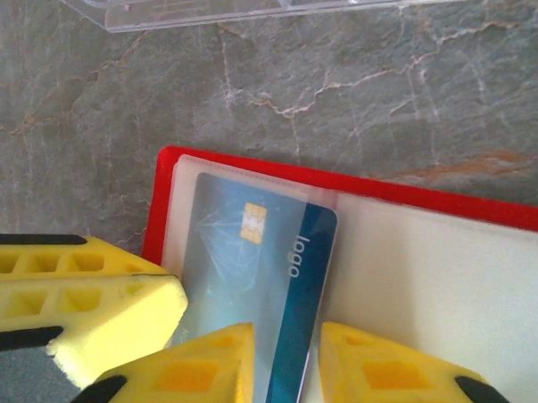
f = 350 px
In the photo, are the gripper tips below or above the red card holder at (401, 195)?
below
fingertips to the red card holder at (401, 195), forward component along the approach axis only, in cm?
1.1 cm
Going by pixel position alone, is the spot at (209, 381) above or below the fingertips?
below
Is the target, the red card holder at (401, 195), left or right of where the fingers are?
right
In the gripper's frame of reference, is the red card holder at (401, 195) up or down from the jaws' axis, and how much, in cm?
up 3.7 cm
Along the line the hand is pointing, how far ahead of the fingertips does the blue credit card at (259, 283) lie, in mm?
17 mm
